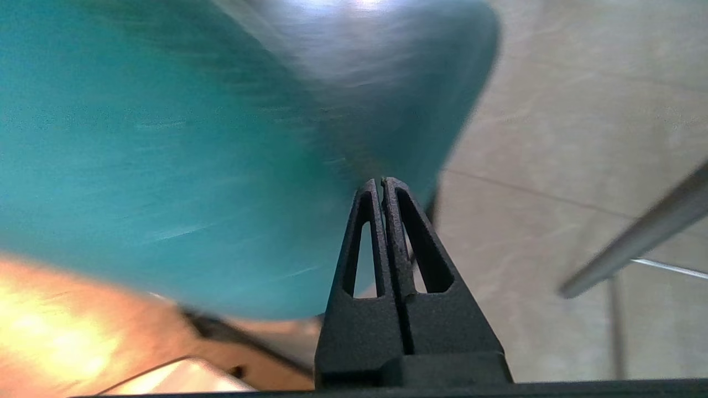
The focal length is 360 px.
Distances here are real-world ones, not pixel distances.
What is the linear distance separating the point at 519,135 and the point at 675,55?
742mm

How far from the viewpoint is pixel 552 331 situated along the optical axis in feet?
2.447

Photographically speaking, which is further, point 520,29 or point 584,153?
point 520,29

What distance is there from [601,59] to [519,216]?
802 millimetres

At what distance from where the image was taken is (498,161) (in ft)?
3.354

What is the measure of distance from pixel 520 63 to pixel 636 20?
1.888 ft

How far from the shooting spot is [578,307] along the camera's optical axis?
0.772 metres

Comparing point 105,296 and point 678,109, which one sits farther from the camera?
point 678,109

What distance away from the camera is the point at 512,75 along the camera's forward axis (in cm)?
124.4

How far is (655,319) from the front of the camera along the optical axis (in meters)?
0.749

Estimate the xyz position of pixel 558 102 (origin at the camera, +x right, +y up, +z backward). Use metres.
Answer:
(0.657, 0.326, -1.153)

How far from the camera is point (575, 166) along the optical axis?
998 mm

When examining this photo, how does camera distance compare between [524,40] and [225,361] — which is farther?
[524,40]

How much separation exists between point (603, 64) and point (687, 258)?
0.762 meters

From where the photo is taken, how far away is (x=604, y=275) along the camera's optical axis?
0.653 metres

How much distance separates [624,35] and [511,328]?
1284 mm

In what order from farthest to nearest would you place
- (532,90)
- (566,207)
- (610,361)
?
(532,90), (566,207), (610,361)

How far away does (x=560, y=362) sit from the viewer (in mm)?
711

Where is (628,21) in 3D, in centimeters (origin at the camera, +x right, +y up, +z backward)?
(107.7, 71.7, -139.6)

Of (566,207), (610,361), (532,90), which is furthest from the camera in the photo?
(532,90)

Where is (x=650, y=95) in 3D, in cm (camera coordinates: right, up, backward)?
(95.7, 34.8, -114.8)

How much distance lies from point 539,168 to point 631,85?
53.0 centimetres

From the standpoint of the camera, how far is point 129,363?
0.753m
